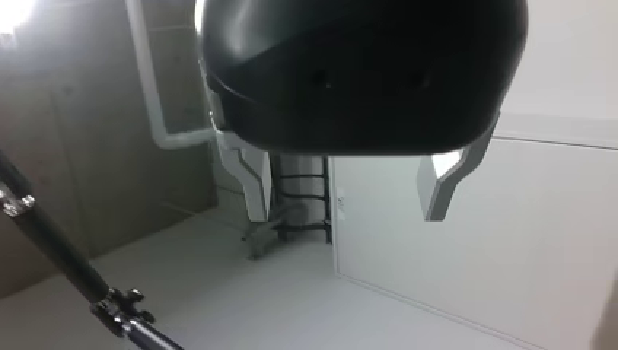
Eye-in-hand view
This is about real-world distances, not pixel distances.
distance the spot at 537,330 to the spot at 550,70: 0.79 meters
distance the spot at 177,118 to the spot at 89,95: 0.47 meters
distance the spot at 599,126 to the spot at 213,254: 1.68 meters
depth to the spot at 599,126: 1.12 meters
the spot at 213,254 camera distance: 2.18 meters
